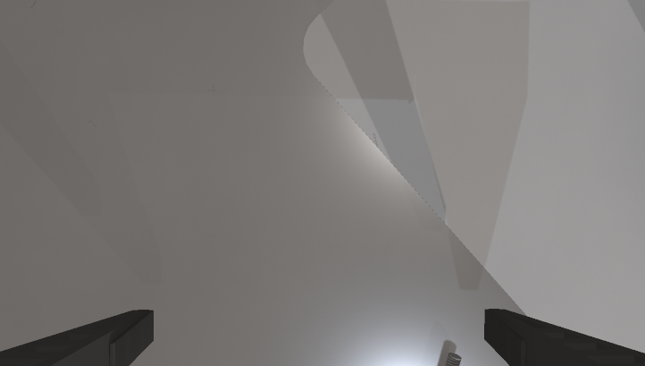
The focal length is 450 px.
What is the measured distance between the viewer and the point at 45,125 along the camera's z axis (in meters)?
0.163

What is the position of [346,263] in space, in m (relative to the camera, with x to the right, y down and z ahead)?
(0.009, 0.029, 0.162)

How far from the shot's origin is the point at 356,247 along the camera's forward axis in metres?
0.162

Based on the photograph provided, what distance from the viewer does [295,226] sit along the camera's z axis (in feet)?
0.533

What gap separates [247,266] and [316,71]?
75 millimetres

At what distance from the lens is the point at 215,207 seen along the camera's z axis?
0.163 m

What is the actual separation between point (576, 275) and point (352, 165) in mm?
91

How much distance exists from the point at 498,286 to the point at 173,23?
151 mm

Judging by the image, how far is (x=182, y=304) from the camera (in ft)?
0.539

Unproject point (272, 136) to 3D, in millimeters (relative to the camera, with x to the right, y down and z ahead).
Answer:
(-18, -17, 161)

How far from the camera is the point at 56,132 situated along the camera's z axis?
16.3 cm

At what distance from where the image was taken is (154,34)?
16.1 centimetres

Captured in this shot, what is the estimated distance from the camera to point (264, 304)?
0.164 m

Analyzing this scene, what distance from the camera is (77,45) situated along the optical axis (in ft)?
0.530

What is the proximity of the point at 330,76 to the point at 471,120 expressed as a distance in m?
0.053

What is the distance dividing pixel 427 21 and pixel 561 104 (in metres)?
0.056

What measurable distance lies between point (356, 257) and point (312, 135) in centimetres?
4.7

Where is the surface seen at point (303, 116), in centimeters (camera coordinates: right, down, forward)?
(-0.7, -2.4, 16.1)
